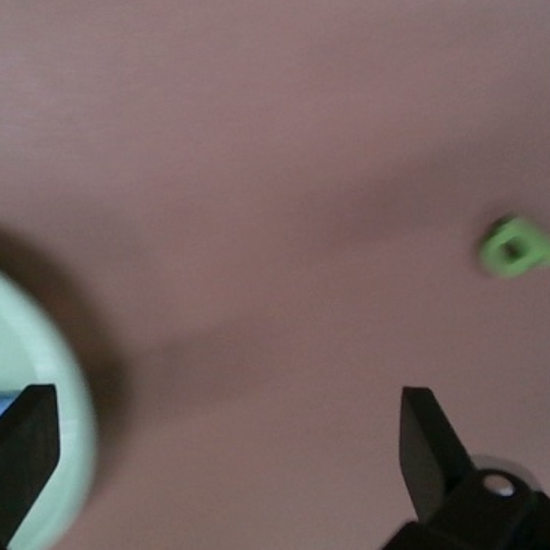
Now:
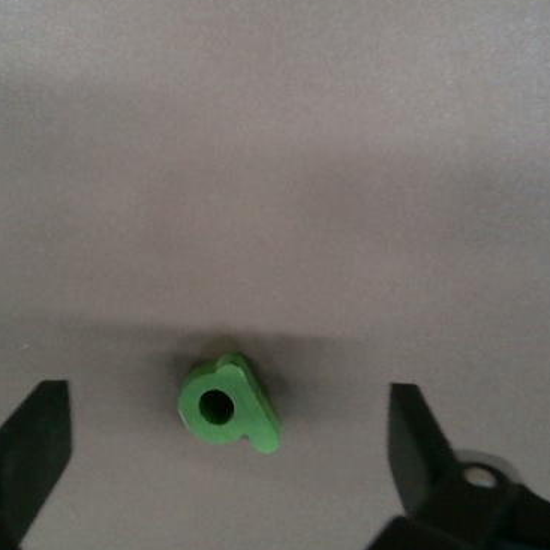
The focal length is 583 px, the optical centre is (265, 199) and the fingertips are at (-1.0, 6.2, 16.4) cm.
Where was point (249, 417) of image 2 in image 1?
[538, 248]
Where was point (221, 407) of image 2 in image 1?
[516, 251]
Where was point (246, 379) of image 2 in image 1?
[527, 224]
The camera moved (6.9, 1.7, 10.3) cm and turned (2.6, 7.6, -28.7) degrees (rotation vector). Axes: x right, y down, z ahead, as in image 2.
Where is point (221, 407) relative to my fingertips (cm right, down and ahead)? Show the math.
In image 1: (516, 251)
Lens distortion: small
With the camera's turn undone = (516, 251) rotated by (-2.6, -7.6, 28.7) degrees = (374, 366)
Parallax in x = 374 - 221 = 153 px
Pixels from centre = 374 - 265 = 109 px
Depth = (focal length × move right - pixels from centre × move ahead) / parallax = (583 × 6.9 - 109 × 10.3) / 153 = (4022.7 - 1122.7) / 153 = 2900 / 153 = 19.0 cm
Right of the camera = (x - centre x) × depth / focal length = (221 - 265) × 19.0 / 583 = -1.4 cm
Down from the camera = (y - centre y) × depth / focal length = (407 - 199) × 19.0 / 583 = 6.8 cm
Offset = (right, down, depth) - fingertips = (-1.4, 6.8, 19.0) - (-1.0, 6.2, 16.4) = (-0.4, 0.6, 2.6) cm
Between the fingers? no
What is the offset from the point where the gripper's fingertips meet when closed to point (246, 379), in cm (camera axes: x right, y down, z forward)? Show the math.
In image 1: (527, 224)
Lens distortion: small
With the camera's turn undone = (527, 224) rotated by (-2.6, -7.6, 28.7) degrees = (395, 348)
Parallax in x = 395 - 246 = 149 px
Pixels from centre = 395 - 265 = 130 px
Depth = (focal length × move right - pixels from centre × move ahead) / parallax = (583 × 6.9 - 130 × 10.3) / 149 = (4022.7 - 1339) / 149 = 2683.7 / 149 = 18.0 cm
Right of the camera = (x - centre x) × depth / focal length = (246 - 265) × 18.0 / 583 = -0.6 cm
Down from the camera = (y - centre y) × depth / focal length = (379 - 199) × 18.0 / 583 = 5.6 cm
Offset = (right, down, depth) - fingertips = (-0.6, 5.6, 18.0) - (-1.0, 6.2, 16.4) = (0.4, -0.6, 1.6) cm
Between the fingers? no
